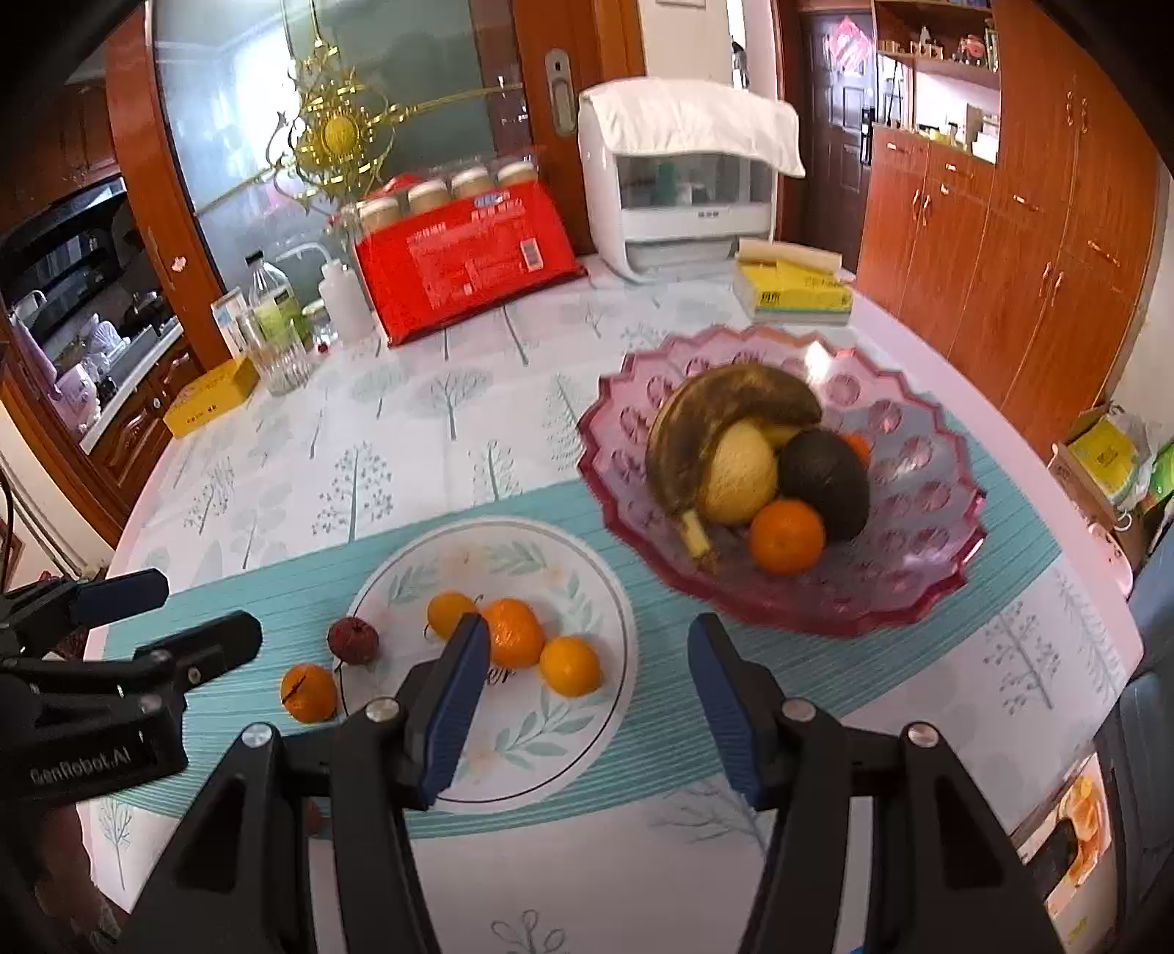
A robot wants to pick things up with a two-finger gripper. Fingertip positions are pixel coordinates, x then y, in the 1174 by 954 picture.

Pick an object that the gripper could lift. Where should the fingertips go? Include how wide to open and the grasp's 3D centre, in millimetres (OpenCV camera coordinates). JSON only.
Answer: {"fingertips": [[316, 661], [327, 738]], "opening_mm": 57, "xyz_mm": [-174, 126, 234]}

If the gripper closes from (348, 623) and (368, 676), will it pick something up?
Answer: Yes

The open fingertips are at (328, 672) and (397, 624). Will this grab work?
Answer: No

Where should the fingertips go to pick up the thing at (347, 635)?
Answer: [[347, 613], [382, 680]]

